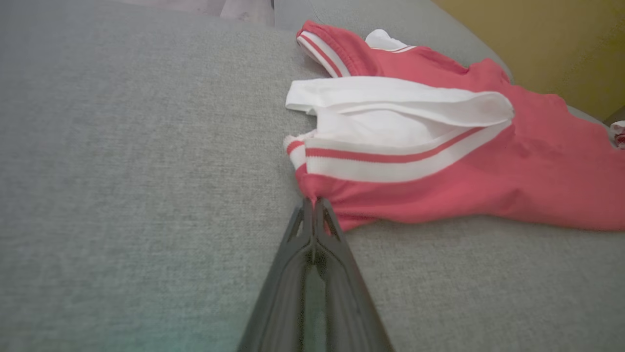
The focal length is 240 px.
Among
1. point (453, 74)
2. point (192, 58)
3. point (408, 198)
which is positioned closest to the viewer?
point (408, 198)

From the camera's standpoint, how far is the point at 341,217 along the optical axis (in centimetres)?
11.2

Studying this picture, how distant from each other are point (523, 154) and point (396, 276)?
6.43 inches

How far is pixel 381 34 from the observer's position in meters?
0.314

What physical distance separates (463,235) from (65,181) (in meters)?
0.186

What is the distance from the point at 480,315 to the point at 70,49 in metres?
0.278

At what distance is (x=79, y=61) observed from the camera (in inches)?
5.47

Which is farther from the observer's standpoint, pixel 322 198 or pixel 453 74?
pixel 453 74

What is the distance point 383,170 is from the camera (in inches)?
4.53

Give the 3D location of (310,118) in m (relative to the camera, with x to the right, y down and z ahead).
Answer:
(-0.001, -0.043, 0.152)

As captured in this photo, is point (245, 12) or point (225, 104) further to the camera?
point (245, 12)

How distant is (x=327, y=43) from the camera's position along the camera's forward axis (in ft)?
0.617

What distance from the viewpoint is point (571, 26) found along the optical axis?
1.647ft

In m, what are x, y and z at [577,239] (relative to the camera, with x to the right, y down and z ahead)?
(0.177, 0.035, 0.150)

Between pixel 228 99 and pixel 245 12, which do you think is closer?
pixel 228 99

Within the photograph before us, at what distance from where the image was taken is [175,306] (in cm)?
7.8

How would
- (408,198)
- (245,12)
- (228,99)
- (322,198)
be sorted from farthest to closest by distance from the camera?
1. (245,12)
2. (228,99)
3. (408,198)
4. (322,198)

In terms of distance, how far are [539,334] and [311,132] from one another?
151 mm

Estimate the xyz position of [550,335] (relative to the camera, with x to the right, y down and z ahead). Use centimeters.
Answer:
(11.4, 7.1, 10.6)

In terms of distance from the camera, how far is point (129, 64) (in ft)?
0.483

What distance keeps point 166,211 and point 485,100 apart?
0.170 metres

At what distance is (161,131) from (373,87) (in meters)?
0.126

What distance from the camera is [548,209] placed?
140mm
